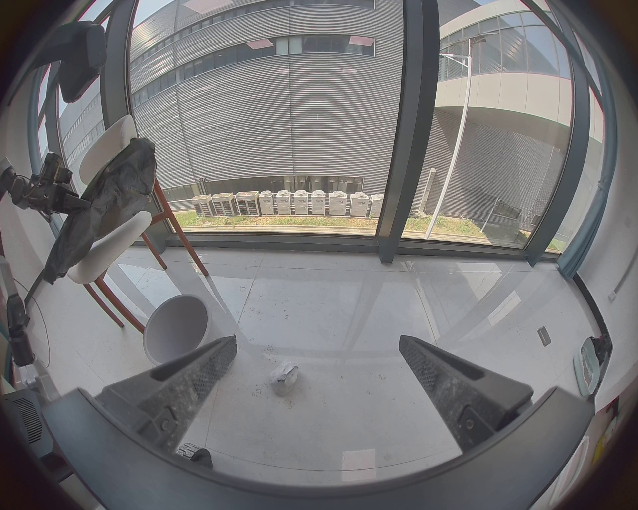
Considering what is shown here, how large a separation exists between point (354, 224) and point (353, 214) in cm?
6.7

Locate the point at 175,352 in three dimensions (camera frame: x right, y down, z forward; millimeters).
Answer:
(-462, 313, 416)

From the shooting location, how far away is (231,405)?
0.407 m

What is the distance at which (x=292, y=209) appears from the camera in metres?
0.938

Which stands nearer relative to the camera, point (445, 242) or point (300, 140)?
point (300, 140)

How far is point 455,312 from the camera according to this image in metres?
0.656

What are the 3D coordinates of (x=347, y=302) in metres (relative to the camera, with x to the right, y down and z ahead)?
(0.127, 0.201, 0.727)

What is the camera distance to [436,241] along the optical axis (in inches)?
38.24

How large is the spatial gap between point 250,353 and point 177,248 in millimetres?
952

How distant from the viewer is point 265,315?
673 millimetres

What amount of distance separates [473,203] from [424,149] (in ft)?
1.925

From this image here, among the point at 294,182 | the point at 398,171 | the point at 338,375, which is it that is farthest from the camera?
the point at 294,182

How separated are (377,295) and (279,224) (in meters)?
0.667

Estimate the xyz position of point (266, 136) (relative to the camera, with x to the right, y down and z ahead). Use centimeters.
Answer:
(-23.6, -54.8, 68.2)

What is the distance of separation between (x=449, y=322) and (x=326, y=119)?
103.5 centimetres

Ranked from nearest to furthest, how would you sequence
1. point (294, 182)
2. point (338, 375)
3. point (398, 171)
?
point (338, 375)
point (398, 171)
point (294, 182)

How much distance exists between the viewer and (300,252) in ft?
3.190

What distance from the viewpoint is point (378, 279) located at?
82.3cm

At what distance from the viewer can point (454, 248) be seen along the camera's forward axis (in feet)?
3.067

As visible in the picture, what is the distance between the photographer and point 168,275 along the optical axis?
82.0 cm

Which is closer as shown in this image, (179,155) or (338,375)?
(338,375)

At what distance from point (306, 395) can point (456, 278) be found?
95.1 centimetres

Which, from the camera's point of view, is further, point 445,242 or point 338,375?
point 445,242
